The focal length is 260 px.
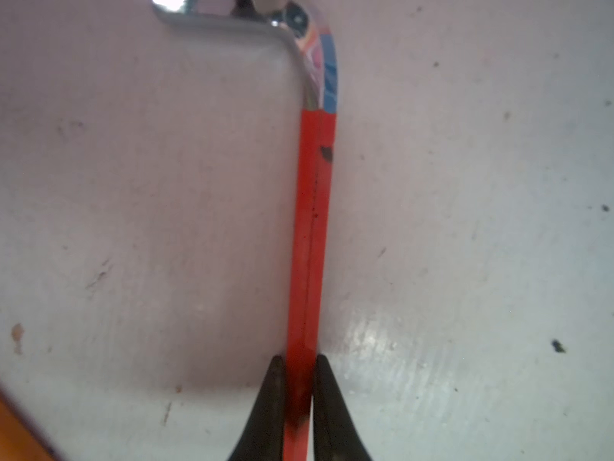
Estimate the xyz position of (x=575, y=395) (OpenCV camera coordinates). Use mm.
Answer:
(112, 65, 115)

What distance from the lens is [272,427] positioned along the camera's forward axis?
0.067 meters

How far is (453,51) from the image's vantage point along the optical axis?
0.081 m

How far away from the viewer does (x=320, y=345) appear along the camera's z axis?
98 millimetres

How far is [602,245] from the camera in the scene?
100mm

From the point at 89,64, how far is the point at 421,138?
0.334 feet

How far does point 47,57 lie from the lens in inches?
2.72

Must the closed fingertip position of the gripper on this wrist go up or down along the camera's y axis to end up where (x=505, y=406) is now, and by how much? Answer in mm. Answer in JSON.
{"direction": "down", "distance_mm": 19}

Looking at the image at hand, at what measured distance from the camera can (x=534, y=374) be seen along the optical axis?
110 mm

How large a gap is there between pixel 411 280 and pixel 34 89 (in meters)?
0.131

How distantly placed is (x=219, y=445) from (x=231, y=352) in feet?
0.128

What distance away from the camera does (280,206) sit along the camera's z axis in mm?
86

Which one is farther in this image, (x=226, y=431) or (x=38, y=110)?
(x=226, y=431)

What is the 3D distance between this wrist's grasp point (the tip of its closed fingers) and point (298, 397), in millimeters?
7

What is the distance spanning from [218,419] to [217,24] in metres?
0.127

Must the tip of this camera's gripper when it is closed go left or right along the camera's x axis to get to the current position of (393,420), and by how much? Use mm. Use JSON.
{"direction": "right", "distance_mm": 40}

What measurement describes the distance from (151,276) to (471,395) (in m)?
0.131

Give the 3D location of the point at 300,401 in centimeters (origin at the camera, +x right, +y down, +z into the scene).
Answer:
(-0.3, 5.8, 9.4)

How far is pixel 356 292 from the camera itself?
0.312 feet

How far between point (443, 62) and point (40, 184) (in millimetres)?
129

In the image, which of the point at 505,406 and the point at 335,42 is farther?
the point at 505,406

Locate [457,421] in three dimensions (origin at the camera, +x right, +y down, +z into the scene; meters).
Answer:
(0.062, 0.074, 0.111)

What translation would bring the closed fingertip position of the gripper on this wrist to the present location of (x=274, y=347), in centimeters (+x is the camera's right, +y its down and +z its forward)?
(-0.7, -0.9, 0.2)

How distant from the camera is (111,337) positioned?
0.288ft

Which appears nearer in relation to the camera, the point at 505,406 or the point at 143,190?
the point at 143,190
